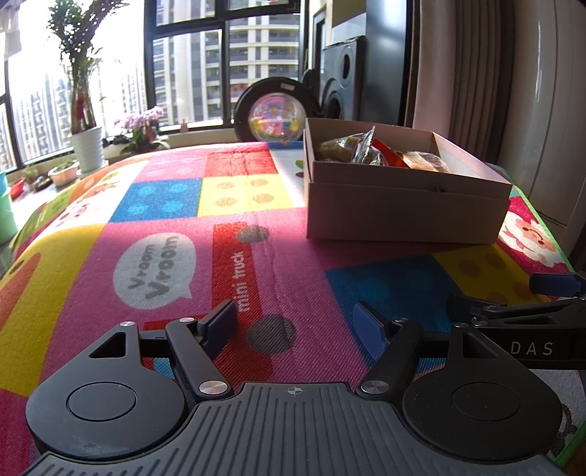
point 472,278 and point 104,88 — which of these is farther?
point 104,88

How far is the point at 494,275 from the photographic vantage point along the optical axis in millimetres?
197

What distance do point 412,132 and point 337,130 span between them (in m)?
0.114

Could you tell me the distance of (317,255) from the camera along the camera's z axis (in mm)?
217

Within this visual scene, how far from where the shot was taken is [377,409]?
0.052m

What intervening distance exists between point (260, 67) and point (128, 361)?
98.15 inches

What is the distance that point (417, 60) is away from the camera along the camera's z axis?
0.525 m

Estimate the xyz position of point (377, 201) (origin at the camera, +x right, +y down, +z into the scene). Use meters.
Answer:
(0.065, -0.032, 0.209)

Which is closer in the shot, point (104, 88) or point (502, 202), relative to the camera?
point (502, 202)

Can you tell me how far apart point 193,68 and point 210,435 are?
2567 mm

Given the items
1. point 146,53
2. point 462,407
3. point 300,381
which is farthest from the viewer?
point 146,53

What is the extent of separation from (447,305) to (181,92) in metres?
2.557

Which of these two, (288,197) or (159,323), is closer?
(159,323)

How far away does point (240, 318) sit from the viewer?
6.41 inches

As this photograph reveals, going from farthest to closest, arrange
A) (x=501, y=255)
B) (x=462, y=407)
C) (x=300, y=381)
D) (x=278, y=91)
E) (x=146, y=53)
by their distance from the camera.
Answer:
(x=146, y=53) → (x=278, y=91) → (x=501, y=255) → (x=300, y=381) → (x=462, y=407)

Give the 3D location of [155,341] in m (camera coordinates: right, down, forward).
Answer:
(-0.052, 0.037, 0.088)

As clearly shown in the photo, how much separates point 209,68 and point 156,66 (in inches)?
19.69

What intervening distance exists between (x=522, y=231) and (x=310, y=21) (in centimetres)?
227.3

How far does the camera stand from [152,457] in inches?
1.36

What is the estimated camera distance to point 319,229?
0.225 m

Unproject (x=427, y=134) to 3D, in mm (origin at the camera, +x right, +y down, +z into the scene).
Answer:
(197, -160, 351)

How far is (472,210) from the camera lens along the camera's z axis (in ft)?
0.688

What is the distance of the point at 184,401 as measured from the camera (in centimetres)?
5.3
